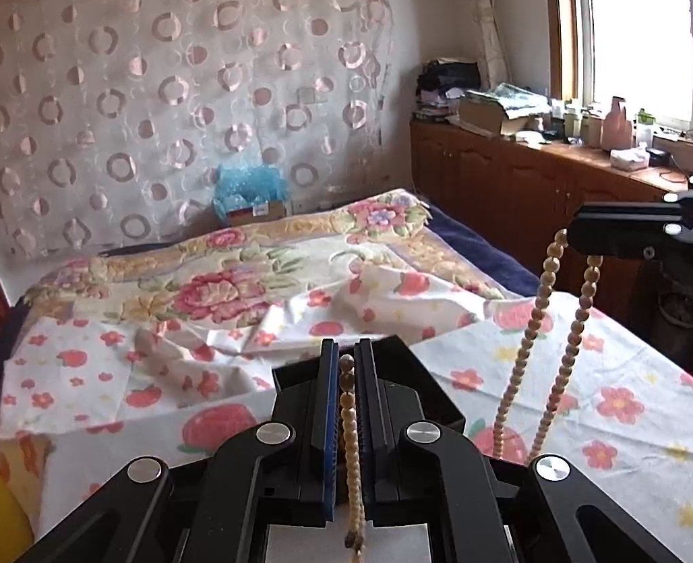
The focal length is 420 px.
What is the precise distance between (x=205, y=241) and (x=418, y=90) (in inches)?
61.58

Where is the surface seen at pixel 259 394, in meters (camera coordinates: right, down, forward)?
(-0.091, 0.120, 0.424)

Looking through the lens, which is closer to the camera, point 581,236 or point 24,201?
point 581,236

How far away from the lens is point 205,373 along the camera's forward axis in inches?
30.39

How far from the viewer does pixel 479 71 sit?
2020 mm

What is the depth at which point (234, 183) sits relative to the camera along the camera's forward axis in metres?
2.051

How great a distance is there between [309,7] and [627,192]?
1.720m

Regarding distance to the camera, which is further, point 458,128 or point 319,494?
point 458,128

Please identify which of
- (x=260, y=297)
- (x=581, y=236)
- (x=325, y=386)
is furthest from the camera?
(x=260, y=297)

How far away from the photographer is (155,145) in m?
1.817

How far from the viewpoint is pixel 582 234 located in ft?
0.512

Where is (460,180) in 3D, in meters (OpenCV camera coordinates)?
(0.597, -0.520, 2.059)

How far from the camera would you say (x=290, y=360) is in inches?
34.97

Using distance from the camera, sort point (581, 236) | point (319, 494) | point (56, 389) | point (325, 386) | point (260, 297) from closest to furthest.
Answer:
point (319, 494) < point (325, 386) < point (581, 236) < point (56, 389) < point (260, 297)

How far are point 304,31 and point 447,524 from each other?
2.220m

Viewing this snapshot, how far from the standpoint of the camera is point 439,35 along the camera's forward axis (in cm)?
212.5

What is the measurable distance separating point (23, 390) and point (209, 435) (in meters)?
0.623

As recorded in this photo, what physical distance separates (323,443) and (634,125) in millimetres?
1789

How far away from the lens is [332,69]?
197.4cm

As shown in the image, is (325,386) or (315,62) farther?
(315,62)

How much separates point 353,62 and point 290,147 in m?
0.574

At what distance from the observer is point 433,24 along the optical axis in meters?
2.077

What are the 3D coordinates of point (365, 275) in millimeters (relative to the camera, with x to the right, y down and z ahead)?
(46, -15, 1038)
